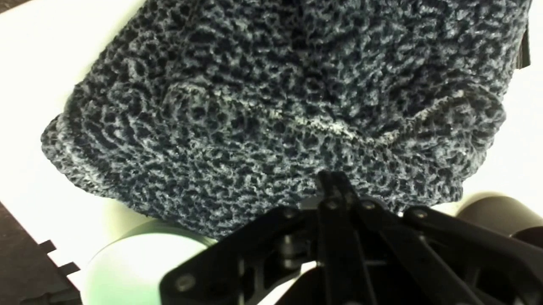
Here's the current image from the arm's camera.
Question: So how far away from us is pixel (403, 253) in this picture in centimetres? No need to be exact. Tell me briefly.
Answer: Somewhere near 9 cm.

Question: camera to pixel (210, 44) distance pls
[centimetres] No need to be exact. Tell me briefly.
Answer: Around 21 cm.

Question: Between pixel (57, 191) and pixel (185, 292), what's closest to the camera? Answer in a sentence.
Answer: Pixel (185, 292) is nearer the lens.

Question: Is it the case that pixel (395, 47) lies farther from the camera than pixel (240, 217)?
Answer: no

Question: Estimate the true distance between pixel (57, 191) and pixel (154, 271). [centimetres] No need to be exact. Tell me briefly.
Answer: Estimated: 15 cm.

Question: What's the depth of pixel (154, 271) in this frame in centimetres? No need to be exact. Tell me briefly.
Answer: Roughly 37 cm from the viewpoint.

